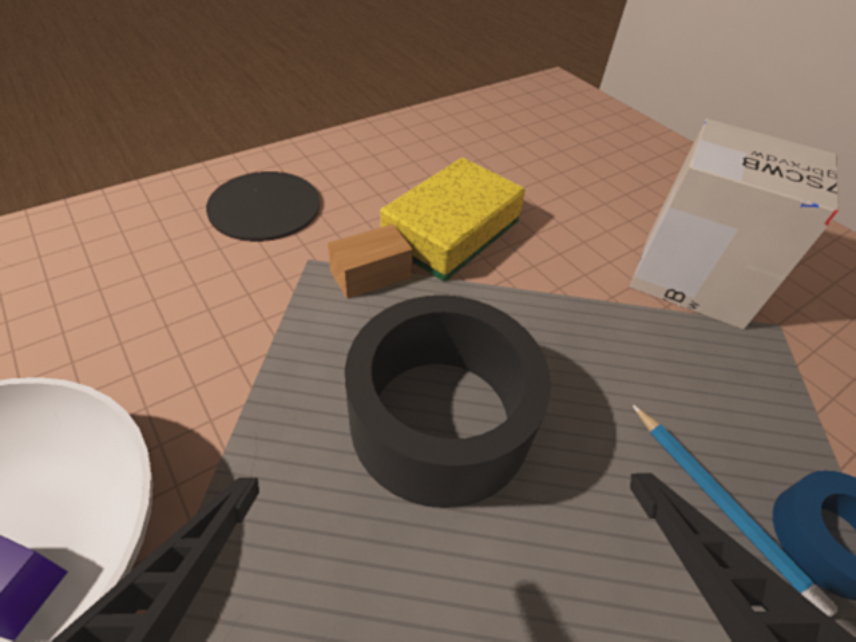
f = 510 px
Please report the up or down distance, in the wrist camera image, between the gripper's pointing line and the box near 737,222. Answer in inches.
Up 2.5 inches.
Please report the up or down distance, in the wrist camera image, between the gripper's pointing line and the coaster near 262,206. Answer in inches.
Up 2.7 inches.
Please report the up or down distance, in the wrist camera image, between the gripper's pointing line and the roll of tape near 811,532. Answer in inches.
Down 2.9 inches.
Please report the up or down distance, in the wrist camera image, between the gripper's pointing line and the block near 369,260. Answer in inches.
Up 1.5 inches.
